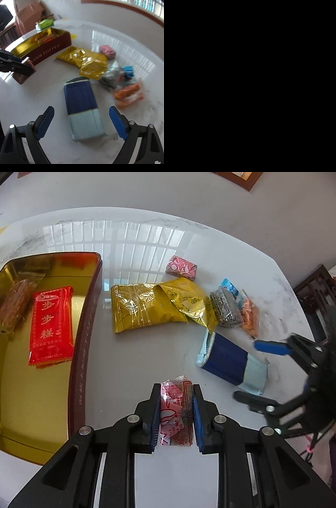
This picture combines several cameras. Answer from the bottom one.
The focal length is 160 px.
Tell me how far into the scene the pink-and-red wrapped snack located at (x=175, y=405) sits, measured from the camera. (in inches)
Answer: About 4.0 inches.
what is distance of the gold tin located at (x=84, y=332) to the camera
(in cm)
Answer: Roughly 14.9 centimetres.
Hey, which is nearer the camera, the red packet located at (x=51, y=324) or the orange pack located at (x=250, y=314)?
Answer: The red packet is closest.
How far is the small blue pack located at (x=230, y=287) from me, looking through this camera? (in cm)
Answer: About 26.1 centimetres.
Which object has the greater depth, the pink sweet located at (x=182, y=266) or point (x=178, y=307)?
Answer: It's the pink sweet located at (x=182, y=266).
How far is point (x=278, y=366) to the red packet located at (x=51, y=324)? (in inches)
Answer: About 14.7 inches apart.
